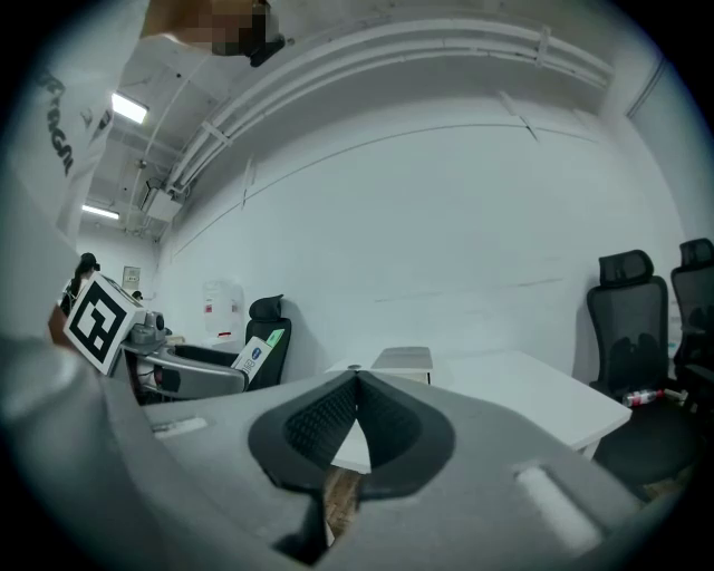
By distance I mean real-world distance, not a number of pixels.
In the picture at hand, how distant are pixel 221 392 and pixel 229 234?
71.91 inches

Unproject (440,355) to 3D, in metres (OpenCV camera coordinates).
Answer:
(0.389, 0.339, 0.723)

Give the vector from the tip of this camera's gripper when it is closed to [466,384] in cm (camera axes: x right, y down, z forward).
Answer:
(43.0, 33.7, 42.7)

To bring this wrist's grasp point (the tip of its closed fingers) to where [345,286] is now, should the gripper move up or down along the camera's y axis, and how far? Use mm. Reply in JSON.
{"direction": "up", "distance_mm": 43}

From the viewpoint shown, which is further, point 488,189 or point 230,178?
point 230,178

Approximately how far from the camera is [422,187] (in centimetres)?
82.5

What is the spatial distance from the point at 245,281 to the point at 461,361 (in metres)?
1.532

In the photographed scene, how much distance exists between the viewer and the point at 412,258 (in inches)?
32.11

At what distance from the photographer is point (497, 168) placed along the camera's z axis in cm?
68.2

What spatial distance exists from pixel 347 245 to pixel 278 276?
54.3 centimetres

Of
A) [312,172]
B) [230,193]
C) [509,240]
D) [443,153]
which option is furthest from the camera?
[230,193]

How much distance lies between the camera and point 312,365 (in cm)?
95.1

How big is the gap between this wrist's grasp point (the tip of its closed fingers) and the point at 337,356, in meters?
0.879

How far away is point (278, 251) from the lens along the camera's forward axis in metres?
1.124

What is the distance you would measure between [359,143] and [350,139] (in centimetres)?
9.9

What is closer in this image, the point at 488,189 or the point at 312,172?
the point at 488,189

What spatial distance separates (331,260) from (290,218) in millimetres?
496

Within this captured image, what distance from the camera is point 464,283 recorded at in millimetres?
718

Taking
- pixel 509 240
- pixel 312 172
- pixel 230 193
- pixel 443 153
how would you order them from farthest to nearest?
pixel 230 193
pixel 312 172
pixel 443 153
pixel 509 240

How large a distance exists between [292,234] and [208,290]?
2.665 feet

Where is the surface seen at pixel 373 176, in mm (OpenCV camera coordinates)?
(90, -660, 930)

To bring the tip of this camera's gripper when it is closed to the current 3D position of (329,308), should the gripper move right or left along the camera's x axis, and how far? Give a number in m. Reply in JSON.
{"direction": "left", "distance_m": 0.157}

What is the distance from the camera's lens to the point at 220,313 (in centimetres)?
107.8

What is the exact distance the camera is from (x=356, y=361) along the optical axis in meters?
0.813

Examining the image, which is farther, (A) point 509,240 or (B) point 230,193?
(B) point 230,193

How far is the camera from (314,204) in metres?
1.054

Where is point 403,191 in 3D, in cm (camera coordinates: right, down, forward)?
(25.2, -52.3, 86.0)
